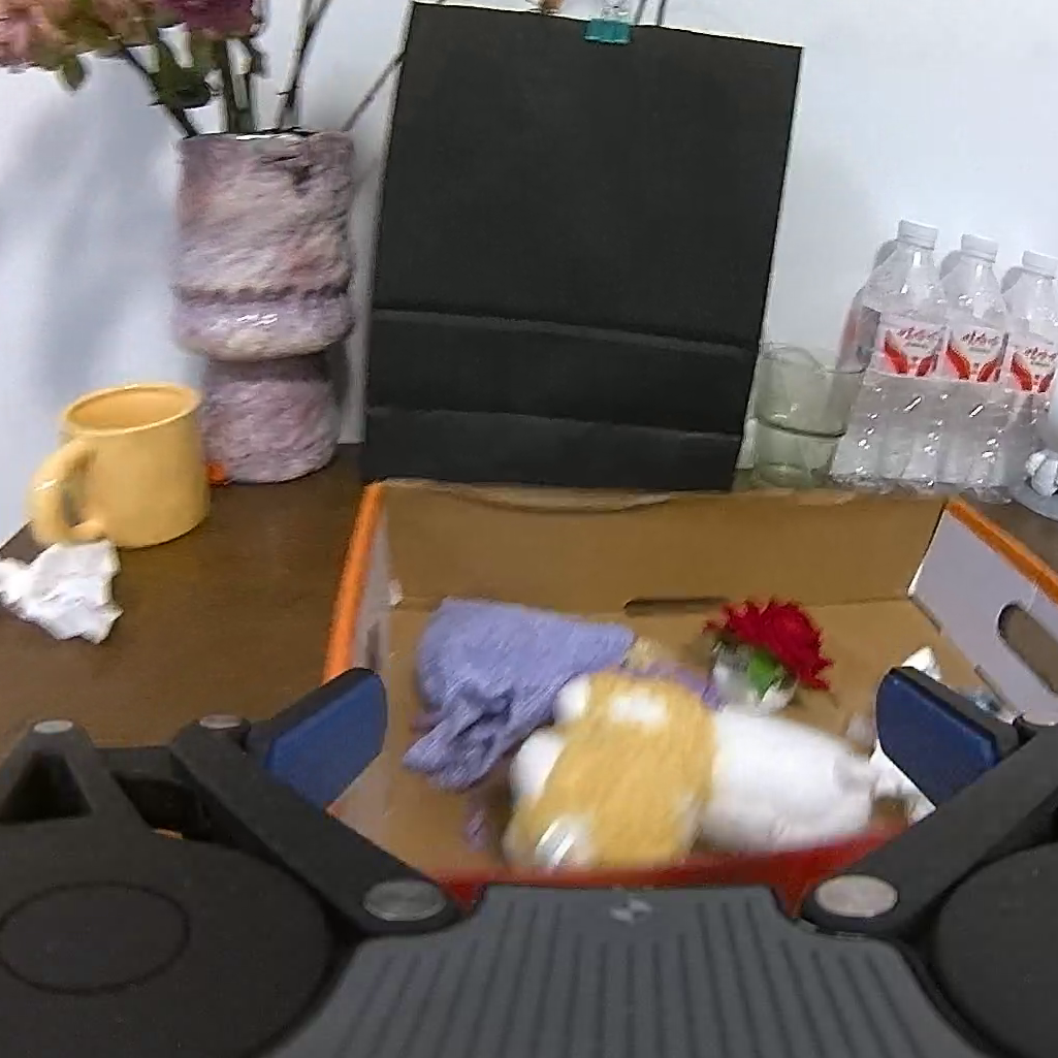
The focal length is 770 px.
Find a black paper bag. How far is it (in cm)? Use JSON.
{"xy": [576, 259], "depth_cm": 46.8}
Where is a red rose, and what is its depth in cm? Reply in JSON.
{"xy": [772, 636], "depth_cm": 33.3}
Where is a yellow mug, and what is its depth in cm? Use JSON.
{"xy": [127, 466], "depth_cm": 37.8}
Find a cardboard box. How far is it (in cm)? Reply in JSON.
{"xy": [638, 548], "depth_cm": 40.5}
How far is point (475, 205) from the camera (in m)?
0.447
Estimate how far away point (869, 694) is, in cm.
37.1
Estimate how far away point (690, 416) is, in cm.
51.1
